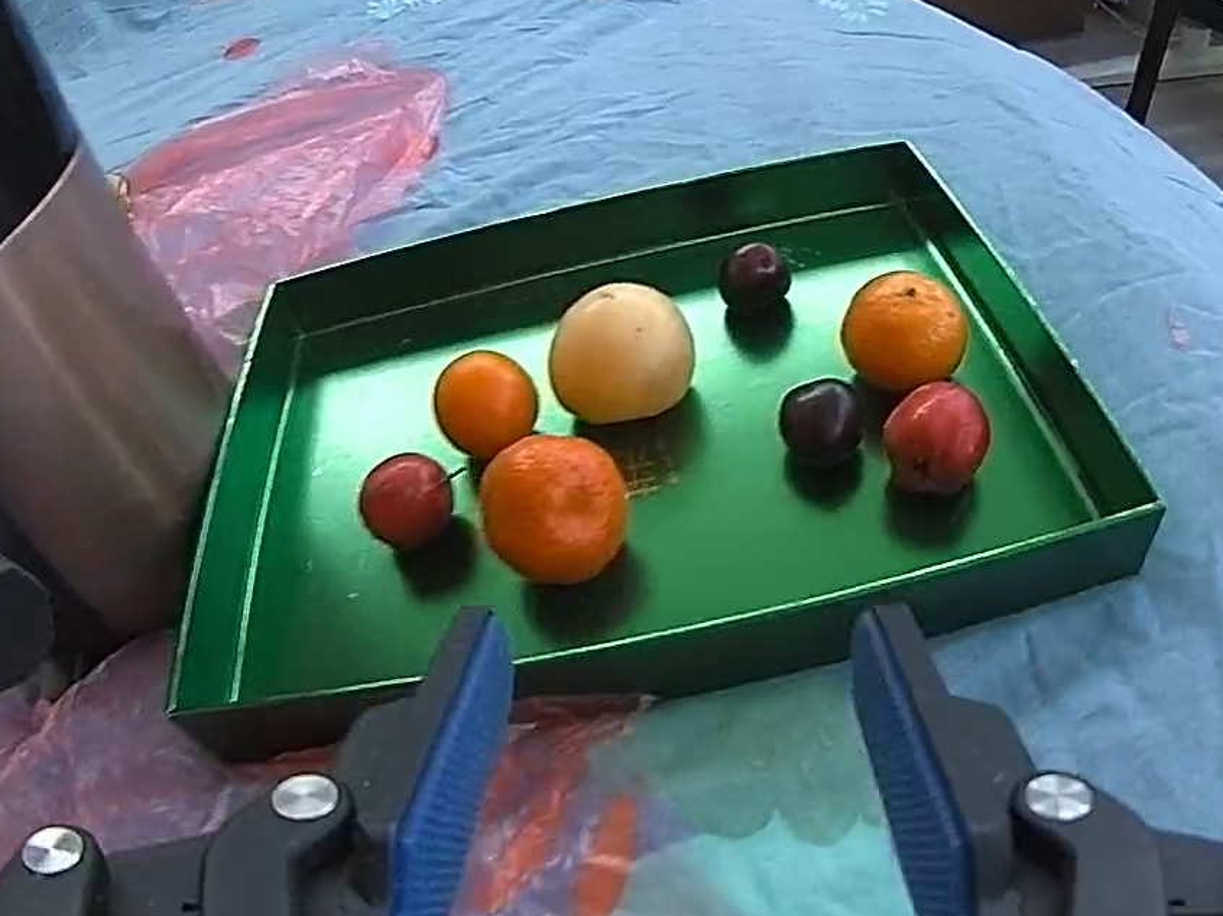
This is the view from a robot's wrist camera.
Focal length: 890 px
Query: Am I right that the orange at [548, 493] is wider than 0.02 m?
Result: yes
